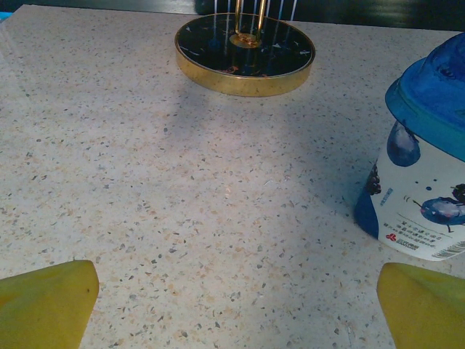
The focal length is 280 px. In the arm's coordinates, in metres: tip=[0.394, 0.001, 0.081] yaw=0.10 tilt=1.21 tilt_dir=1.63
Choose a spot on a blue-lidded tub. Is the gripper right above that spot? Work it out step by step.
Blue-lidded tub: pixel (425, 167)
Where the gripper would land: (224, 332)
Offset right in the picture: about 0.088 m
Offset up in the picture: about 0.054 m
Picture right, in the arm's axes = (cos(yaw), sin(yaw)) = (cos(0.10), sin(0.10)) = (0.995, 0.100)
Picture up, in the arm's axes = (-sin(yaw), cos(yaw)) = (-0.100, 0.995)
Move = offset right * picture right + offset up * picture up = 0.088 * (0.995, 0.100) + 0.054 * (-0.100, 0.995) = (0.082, 0.063) m
New position = tip + move = (0.394, 0.001) + (0.082, 0.063) = (0.476, 0.064) m
Length of the move = sqrt(0.082^2 + 0.063^2) = 0.103 m
Lined up (within 0.02 m)? 0.103 >= 0.02, so no
